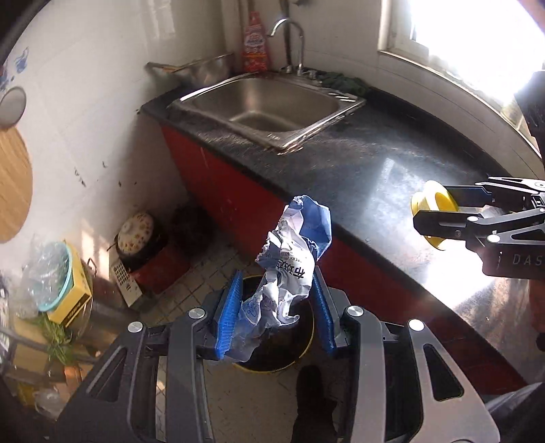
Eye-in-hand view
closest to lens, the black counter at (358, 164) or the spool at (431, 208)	the spool
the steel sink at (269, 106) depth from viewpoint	28.0 inches
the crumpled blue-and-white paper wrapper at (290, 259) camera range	4.0 inches
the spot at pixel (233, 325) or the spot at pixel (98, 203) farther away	the spot at pixel (98, 203)
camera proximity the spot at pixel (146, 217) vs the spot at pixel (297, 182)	the spot at pixel (297, 182)
